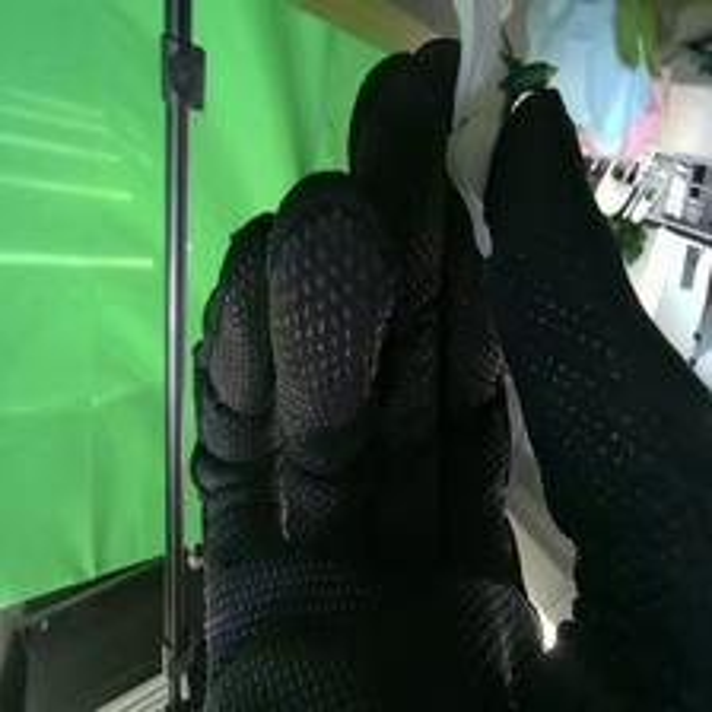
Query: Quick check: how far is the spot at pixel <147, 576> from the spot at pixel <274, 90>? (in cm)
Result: 234.1 cm
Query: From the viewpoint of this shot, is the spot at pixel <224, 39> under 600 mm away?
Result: Nope
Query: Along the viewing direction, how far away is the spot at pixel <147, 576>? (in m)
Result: 2.553 m
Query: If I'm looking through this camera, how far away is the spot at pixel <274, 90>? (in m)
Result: 1.122 m
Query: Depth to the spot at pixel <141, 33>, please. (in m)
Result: 0.911 m
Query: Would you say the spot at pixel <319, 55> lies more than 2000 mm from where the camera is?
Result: Nope
